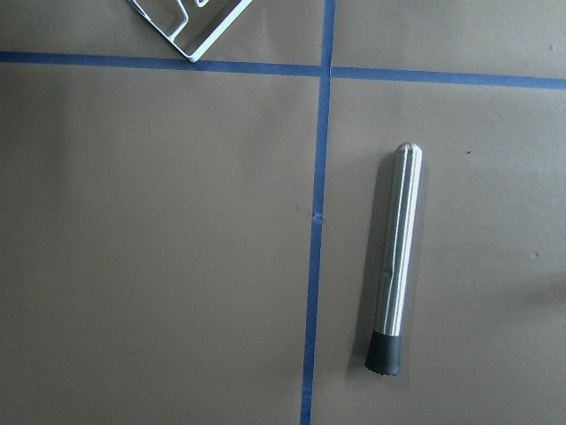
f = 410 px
camera depth of the spot at (64,61) ... 0.376 m
the spot at (395,398) depth value ... 0.390 m
Euclidean distance the spot at (208,360) to the spot at (193,98) ... 0.245 m
the spot at (193,98) depth from viewpoint ... 0.377 m
the spot at (212,207) depth ... 0.382 m
the spot at (64,61) distance from the spot at (425,23) ... 0.332 m
estimated depth of the spot at (452,326) ... 0.386 m
depth at the spot at (208,360) ... 0.389 m
